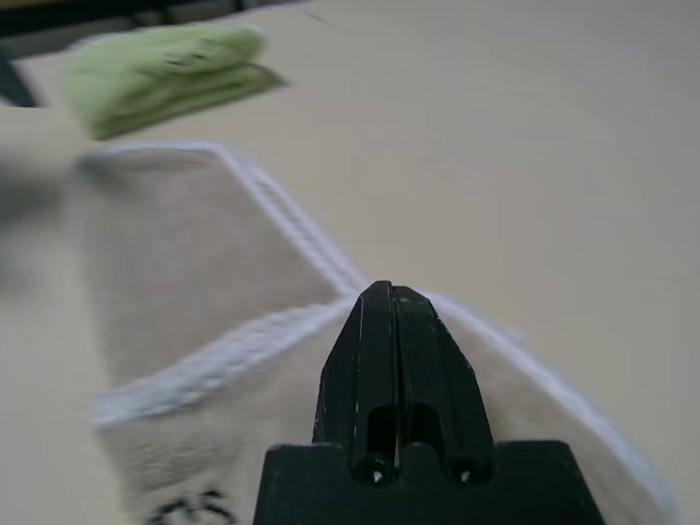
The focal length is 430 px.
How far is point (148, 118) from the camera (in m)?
0.360
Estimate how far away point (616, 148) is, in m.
0.333
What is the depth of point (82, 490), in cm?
15.1
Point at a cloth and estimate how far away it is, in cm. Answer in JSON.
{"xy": [127, 81], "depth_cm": 35.9}
